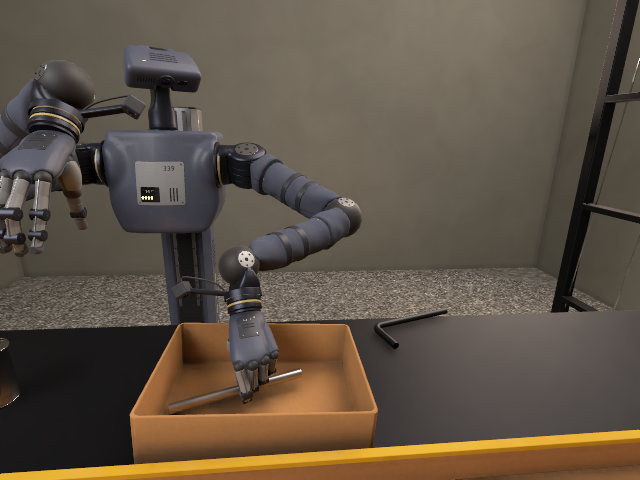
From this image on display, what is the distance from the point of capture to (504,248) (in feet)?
11.032

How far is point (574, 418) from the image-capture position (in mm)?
605

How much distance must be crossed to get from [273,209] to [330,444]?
8.666 ft

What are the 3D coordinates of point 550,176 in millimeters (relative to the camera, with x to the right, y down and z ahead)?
(2036, -561, 3212)

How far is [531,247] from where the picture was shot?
338.8cm

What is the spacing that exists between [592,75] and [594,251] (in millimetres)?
1353

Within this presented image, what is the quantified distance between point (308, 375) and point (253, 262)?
0.240 meters

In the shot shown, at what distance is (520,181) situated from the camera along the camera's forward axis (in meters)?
3.197

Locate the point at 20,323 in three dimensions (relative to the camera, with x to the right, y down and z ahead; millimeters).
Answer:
(-1873, 522, 2275)

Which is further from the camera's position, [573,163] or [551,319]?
[573,163]

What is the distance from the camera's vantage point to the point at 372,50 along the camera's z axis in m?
2.785

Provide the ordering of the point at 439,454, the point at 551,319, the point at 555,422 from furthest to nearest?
the point at 551,319 > the point at 555,422 > the point at 439,454

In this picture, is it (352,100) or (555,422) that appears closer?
(555,422)

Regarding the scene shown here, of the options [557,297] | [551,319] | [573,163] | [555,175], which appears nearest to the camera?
[551,319]

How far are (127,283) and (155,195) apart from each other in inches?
90.11

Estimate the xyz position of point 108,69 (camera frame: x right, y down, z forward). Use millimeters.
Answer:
(-1537, -1239, 2643)

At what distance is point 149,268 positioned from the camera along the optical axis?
3081mm

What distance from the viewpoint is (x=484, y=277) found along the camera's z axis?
3.178 m

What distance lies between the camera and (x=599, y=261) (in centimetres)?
275.1

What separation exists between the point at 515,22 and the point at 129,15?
9.447ft

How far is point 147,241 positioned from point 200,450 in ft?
9.371

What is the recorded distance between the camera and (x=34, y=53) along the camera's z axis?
2570 mm
